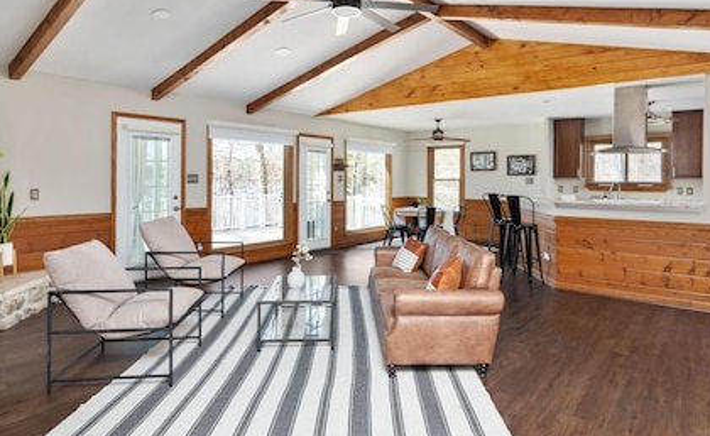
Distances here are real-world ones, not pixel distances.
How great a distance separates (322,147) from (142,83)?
11.1 ft

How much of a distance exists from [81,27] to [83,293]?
2.66 meters

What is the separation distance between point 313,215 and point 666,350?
5.93 meters

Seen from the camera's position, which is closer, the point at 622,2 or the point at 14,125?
the point at 622,2

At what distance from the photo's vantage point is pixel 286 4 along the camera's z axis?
4.47m

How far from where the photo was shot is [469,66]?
6570 mm

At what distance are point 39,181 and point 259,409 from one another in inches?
157

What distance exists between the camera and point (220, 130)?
711cm

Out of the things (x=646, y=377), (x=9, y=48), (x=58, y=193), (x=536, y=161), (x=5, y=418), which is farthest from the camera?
(x=536, y=161)

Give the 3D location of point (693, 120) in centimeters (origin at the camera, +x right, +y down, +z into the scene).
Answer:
(477, -138, 690)

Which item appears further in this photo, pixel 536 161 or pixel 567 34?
pixel 536 161

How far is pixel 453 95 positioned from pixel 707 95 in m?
2.95

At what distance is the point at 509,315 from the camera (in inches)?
191

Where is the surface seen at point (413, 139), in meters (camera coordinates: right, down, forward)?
(1.26, -1.72, 10.76)

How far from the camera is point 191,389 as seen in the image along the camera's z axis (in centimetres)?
318

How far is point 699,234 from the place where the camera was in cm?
498

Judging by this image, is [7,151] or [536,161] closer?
[7,151]

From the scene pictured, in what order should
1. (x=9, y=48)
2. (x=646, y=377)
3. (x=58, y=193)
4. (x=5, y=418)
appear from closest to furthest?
(x=5, y=418), (x=646, y=377), (x=9, y=48), (x=58, y=193)

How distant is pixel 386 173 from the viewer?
10.7 metres

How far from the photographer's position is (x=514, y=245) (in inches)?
267

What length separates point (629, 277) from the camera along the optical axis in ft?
17.8

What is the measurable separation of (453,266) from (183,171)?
14.7ft

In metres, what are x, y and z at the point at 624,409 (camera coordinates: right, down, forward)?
(1.54, 1.09, 2.95)
